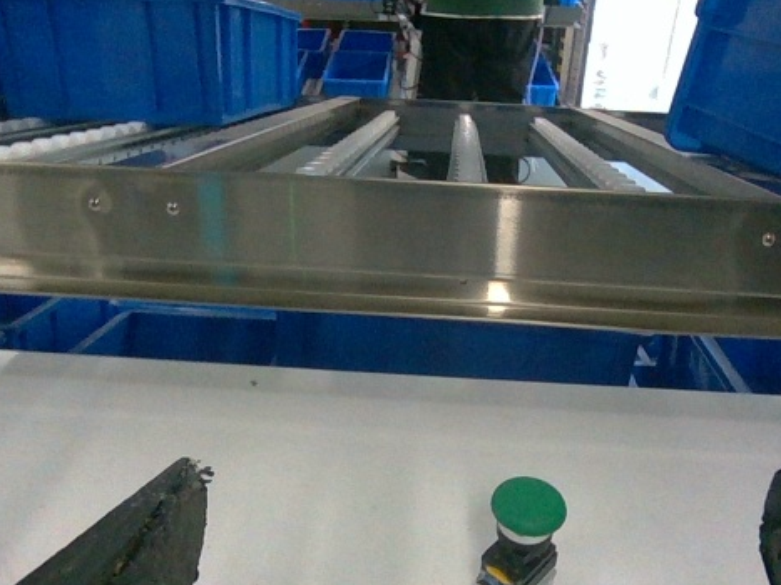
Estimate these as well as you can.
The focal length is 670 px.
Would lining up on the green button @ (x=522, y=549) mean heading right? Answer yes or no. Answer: yes
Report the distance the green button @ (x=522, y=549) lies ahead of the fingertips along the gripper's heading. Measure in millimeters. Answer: 158 mm
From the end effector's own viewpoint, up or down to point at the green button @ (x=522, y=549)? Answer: down
